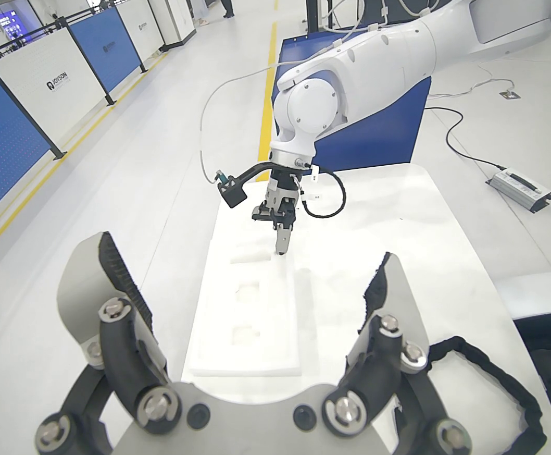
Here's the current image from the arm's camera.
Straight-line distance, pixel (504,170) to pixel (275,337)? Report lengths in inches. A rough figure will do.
67 in
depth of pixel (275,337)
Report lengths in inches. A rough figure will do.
17 in
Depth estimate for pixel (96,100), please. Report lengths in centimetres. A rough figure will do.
342 cm
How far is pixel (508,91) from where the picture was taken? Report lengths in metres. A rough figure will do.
2.10 m
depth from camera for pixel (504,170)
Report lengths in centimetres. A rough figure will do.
143 cm
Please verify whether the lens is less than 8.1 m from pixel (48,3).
yep
